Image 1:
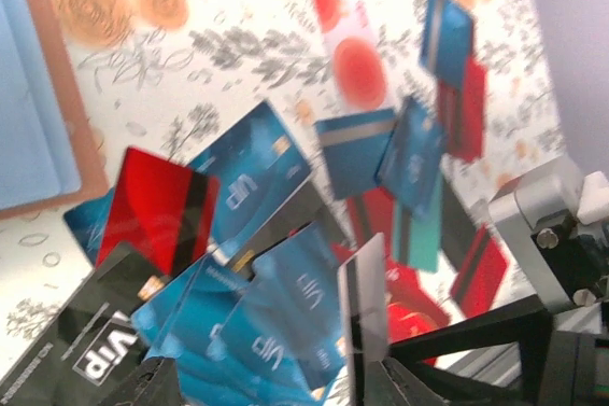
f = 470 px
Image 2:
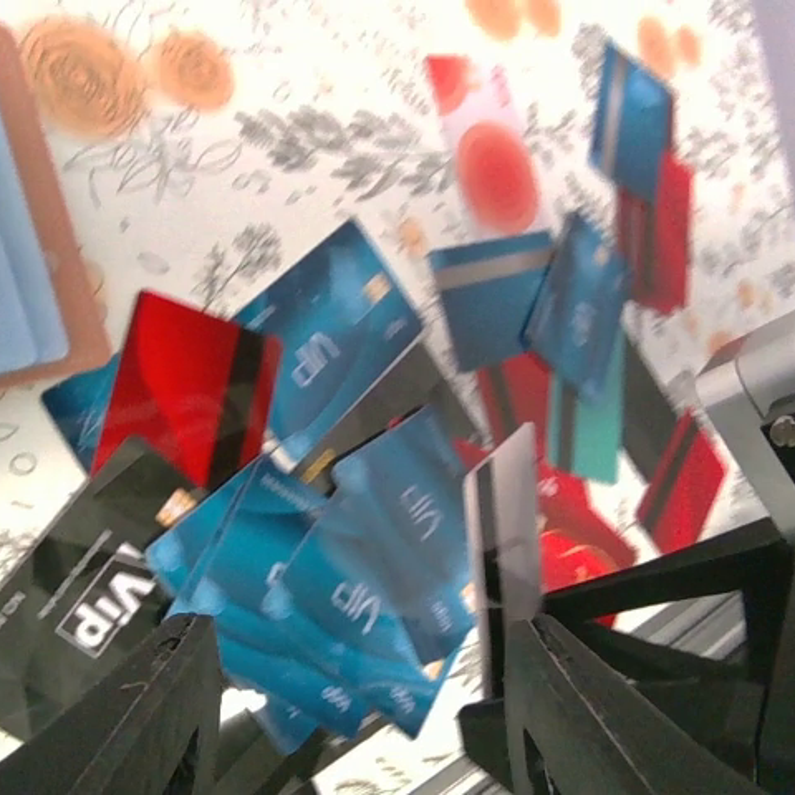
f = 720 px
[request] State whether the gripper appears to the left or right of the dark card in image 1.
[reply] right
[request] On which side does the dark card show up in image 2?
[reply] left
